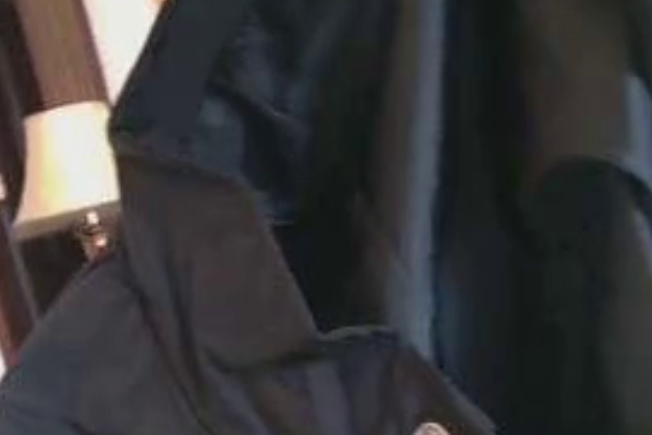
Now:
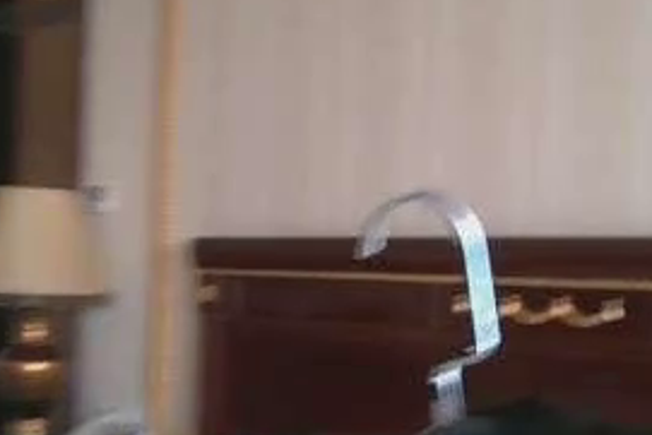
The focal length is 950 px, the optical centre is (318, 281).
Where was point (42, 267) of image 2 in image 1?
[89, 179]
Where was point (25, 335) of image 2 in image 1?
[96, 254]
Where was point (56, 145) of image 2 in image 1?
[75, 71]
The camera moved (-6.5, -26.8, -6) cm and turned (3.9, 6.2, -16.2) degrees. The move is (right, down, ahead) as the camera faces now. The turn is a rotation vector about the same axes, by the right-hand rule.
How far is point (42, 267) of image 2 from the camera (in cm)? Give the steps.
Match in image 1: (89, 179)
Lens distortion: small
With the camera's turn undone = (89, 179) rotated by (-3.9, -6.2, 16.2) degrees = (10, 165)
Parallax in y = 165 - 267 = -102 px
Pixels from centre = 165 - 281 = -116 px
Depth = (focal length * move down - pixels from centre * move ahead) / parallax = (950 * (-26.8) - (-116) * (-6)) / (-102) = (-25460 - 696) / (-102) = -26156 / (-102) = 256.4 cm
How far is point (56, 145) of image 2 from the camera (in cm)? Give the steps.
Match in image 1: (75, 71)
Lens distortion: small
With the camera's turn undone = (75, 71) rotated by (-3.9, -6.2, 16.2) degrees = (29, 57)
Parallax in y = 57 - 145 = -88 px
Pixels from centre = 57 - 281 = -224 px
Depth = (focal length * move down - pixels from centre * move ahead) / parallax = (950 * (-26.8) - (-224) * (-6)) / (-88) = (-25460 - 1344) / (-88) = -26804 / (-88) = 304.6 cm
